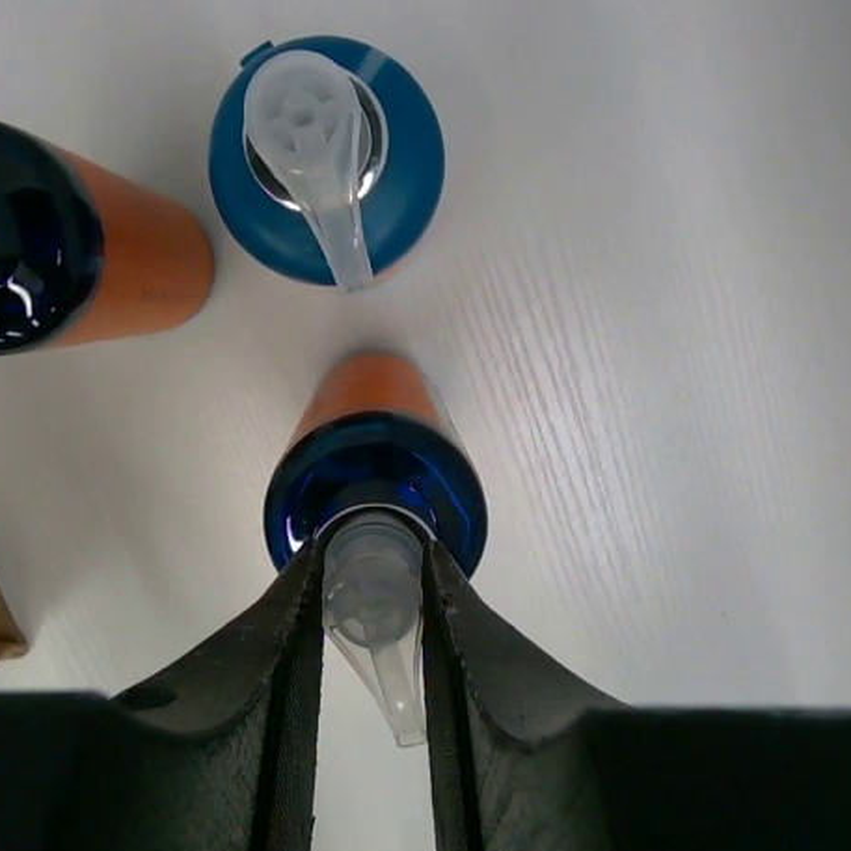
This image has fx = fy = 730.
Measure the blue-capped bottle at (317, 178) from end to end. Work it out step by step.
Physical size ~ 5.4 cm
Endpoints: (272, 269), (381, 52)
Size in the image = sqrt((381 - 272)**2 + (269 - 52)**2) = 243 px
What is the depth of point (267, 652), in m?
0.088
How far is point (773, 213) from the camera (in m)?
0.299
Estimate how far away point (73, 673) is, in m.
0.340
